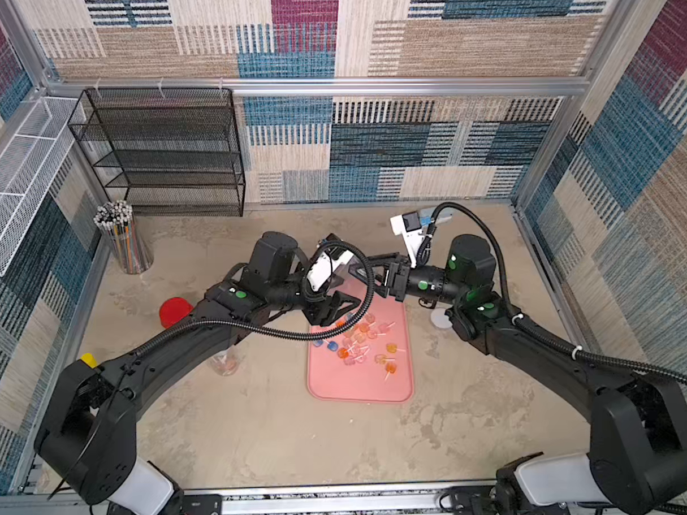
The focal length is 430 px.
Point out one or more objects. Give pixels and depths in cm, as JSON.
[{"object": "black wire shelf rack", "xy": [161, 151], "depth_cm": 112.5}, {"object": "cup of coloured pencils", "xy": [117, 217], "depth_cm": 95.9}, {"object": "white wire mesh basket", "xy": [40, 139], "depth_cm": 89.2}]
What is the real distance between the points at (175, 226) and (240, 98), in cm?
40.5
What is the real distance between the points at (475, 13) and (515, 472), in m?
0.843
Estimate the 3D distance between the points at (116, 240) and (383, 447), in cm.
72.7
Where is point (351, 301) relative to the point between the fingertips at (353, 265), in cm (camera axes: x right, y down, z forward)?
-0.7, 5.9, -3.2
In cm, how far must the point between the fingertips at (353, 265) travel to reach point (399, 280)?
10.0
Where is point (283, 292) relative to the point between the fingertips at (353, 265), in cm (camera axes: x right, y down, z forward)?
-12.2, 3.8, -8.9
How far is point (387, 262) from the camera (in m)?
0.705
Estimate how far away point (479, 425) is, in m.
0.852
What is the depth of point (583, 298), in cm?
101.7
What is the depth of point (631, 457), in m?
0.427
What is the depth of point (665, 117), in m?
0.769
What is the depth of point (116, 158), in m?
1.096
